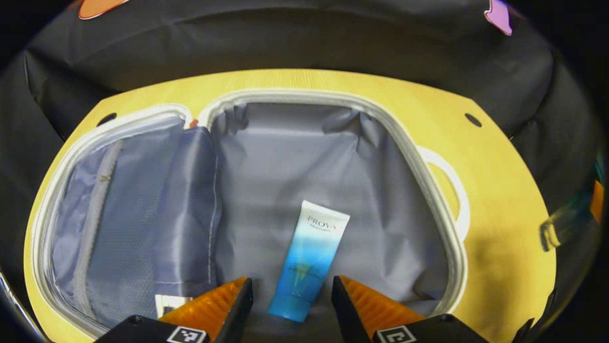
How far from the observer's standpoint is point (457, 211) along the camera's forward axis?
24.1 centimetres

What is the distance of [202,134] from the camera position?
182 mm

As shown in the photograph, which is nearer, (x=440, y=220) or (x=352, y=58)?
(x=440, y=220)

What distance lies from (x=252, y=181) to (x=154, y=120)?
156 mm

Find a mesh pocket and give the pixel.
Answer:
(104,229)

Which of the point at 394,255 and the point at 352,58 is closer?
the point at 394,255

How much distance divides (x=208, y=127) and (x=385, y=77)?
0.462m

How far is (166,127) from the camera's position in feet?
0.696

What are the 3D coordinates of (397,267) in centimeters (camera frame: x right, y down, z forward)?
(8.7, 9.7, 16.2)

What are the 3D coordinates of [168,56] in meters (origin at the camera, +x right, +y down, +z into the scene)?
(-0.286, -0.296, 0.322)

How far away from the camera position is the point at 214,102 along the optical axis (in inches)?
8.34

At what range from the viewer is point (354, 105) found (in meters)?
0.240

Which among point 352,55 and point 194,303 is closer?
point 194,303

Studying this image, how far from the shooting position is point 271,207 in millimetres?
205

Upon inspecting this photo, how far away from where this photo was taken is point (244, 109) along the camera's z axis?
239mm

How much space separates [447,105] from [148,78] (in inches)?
29.04

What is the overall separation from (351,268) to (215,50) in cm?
48.5

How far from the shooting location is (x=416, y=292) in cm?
13.9

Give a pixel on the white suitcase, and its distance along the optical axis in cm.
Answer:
[450, 249], 12.6 cm
